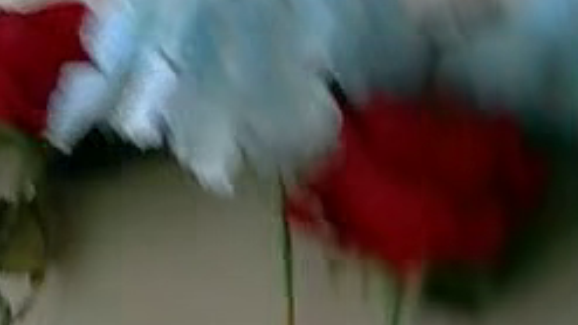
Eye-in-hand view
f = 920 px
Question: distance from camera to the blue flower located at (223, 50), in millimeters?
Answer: 324 mm

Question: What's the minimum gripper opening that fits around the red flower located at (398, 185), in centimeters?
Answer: 6.1 cm

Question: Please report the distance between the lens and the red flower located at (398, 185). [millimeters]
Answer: 309 mm

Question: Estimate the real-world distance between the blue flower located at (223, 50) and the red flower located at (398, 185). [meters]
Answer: 0.076 m

